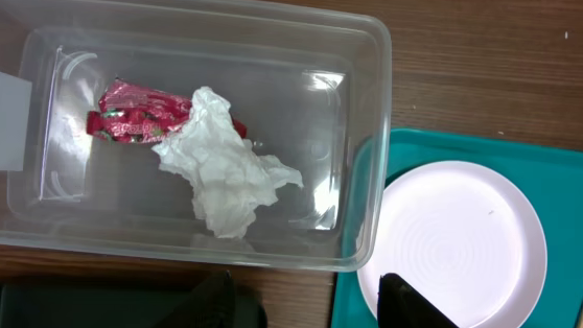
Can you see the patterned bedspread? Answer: no
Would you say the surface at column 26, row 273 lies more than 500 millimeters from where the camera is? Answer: no
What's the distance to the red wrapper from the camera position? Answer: 296 millimeters
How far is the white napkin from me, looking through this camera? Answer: 296 millimeters
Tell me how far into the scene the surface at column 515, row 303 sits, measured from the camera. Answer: 321 millimeters
